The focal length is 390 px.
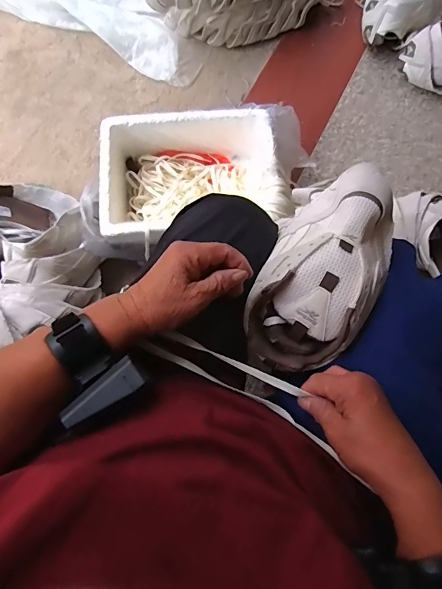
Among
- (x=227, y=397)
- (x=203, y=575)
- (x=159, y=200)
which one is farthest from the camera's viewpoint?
(x=159, y=200)

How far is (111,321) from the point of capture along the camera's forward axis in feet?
1.11

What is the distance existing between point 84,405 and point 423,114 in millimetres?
1038

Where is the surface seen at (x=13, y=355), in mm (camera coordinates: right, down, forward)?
(-162, 46, 327)

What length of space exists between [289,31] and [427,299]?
2.873ft

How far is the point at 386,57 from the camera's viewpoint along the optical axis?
0.95 metres

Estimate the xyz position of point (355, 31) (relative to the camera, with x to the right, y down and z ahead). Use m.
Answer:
(0.368, -0.722, 0.978)

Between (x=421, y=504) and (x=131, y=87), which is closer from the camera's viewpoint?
(x=421, y=504)

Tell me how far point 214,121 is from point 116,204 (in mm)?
259

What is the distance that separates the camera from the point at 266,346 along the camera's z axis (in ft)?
1.44

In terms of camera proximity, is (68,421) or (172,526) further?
(68,421)

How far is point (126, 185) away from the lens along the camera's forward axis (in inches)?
33.45

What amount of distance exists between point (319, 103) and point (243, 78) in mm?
212

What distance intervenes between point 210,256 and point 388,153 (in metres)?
0.77

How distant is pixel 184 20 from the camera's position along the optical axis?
94.2 centimetres

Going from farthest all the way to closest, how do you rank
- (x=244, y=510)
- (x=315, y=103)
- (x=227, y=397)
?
(x=315, y=103) → (x=227, y=397) → (x=244, y=510)

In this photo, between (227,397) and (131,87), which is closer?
(227,397)

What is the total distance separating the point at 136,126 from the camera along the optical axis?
76.8cm

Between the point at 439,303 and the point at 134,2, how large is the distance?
1.15 meters

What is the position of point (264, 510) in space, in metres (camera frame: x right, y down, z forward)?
(0.030, 0.140, 0.271)

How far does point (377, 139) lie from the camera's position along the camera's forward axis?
0.92 metres

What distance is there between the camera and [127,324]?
33.9cm

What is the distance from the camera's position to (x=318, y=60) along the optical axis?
3.162ft
